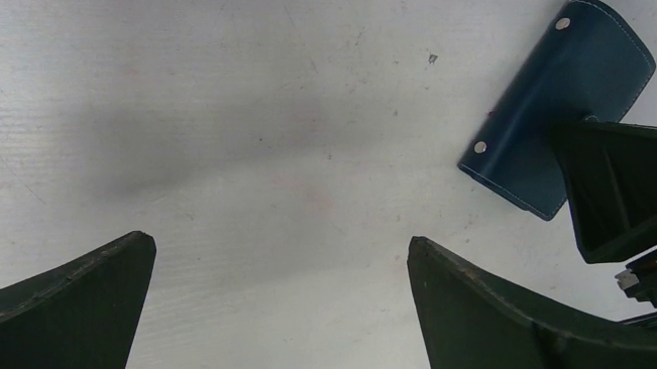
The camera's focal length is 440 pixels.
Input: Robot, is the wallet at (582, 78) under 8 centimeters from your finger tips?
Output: nope
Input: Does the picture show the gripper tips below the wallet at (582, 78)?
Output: yep
